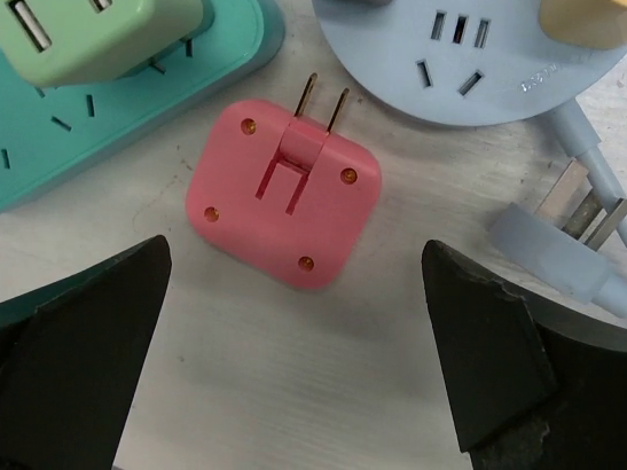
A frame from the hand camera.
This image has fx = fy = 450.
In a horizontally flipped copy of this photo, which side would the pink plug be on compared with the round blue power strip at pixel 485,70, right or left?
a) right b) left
a

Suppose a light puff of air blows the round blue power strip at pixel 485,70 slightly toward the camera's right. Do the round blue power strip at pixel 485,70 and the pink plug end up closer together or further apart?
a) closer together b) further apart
b

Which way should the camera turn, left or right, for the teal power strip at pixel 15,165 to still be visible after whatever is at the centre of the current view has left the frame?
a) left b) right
a

